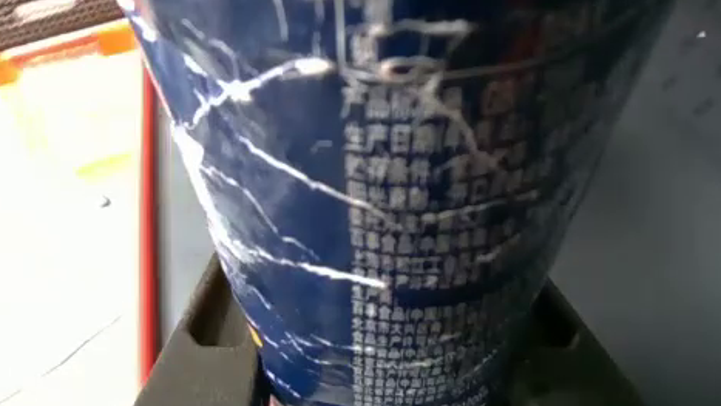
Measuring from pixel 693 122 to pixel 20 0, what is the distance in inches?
28.23

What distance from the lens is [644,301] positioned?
0.234m

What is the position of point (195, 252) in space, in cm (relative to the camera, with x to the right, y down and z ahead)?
(-8.3, 2.5, 24.5)

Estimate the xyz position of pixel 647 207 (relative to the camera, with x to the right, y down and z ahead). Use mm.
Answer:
(149, 2, 271)

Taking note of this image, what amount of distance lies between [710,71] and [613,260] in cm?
10.6

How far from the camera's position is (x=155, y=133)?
1.018ft

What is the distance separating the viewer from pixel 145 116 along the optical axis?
0.319 metres

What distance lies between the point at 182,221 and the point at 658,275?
236 mm

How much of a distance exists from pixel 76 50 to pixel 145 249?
0.568m

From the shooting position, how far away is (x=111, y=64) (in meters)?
0.712

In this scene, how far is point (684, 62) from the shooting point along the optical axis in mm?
272

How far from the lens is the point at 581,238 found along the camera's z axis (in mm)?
257

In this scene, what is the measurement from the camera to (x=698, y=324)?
22.6 centimetres

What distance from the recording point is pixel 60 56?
2.211 ft

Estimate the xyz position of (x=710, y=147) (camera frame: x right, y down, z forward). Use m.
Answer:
(0.176, -0.028, 0.263)

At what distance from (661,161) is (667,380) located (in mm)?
134

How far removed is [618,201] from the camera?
0.274 meters
